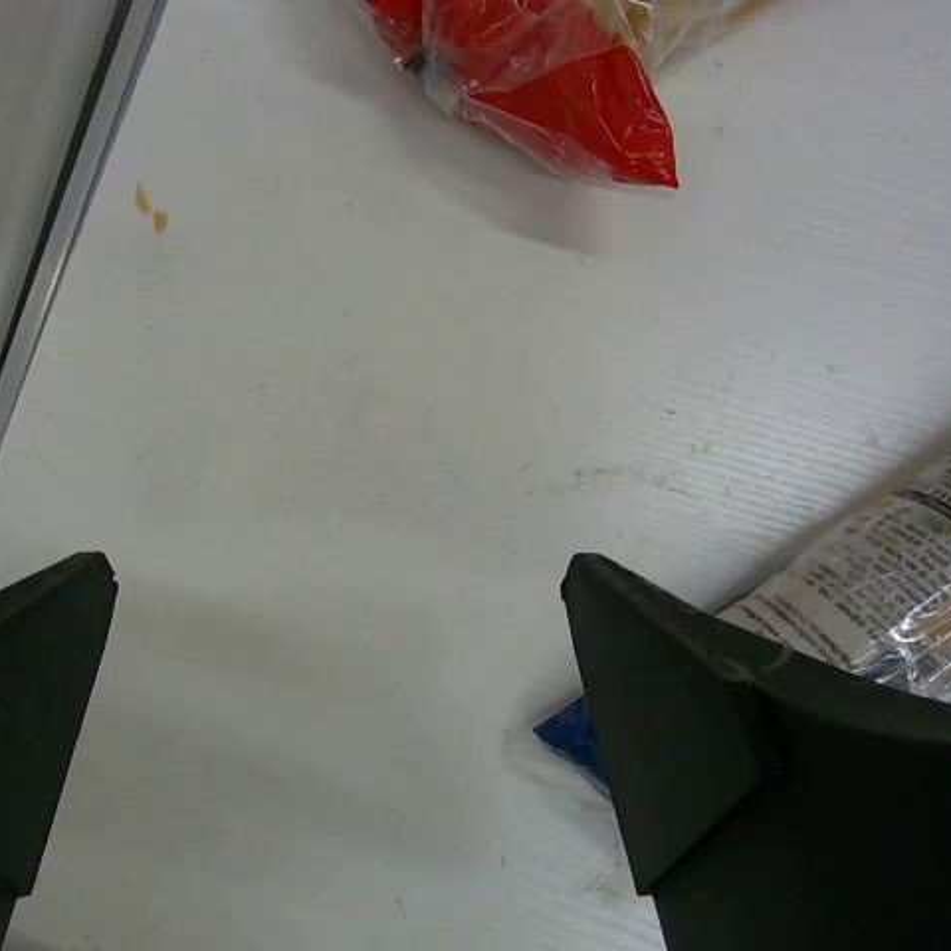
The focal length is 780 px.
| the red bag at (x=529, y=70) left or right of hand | Right |
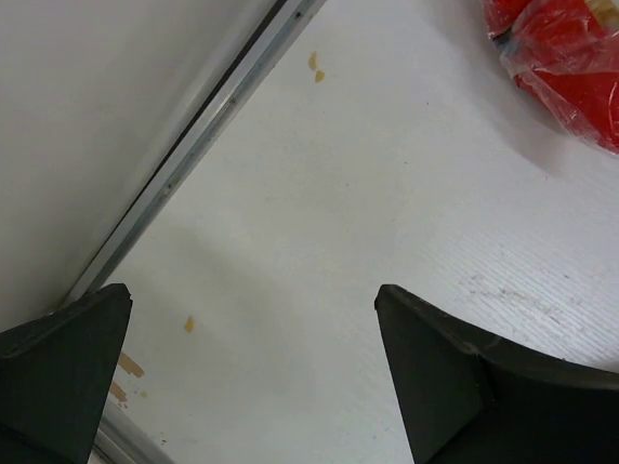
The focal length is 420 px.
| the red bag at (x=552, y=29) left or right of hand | Right |
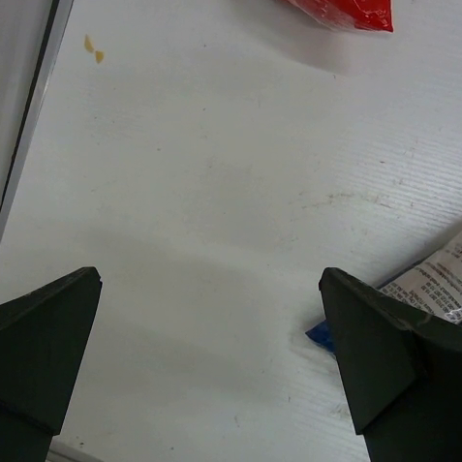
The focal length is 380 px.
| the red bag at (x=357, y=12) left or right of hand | Right |
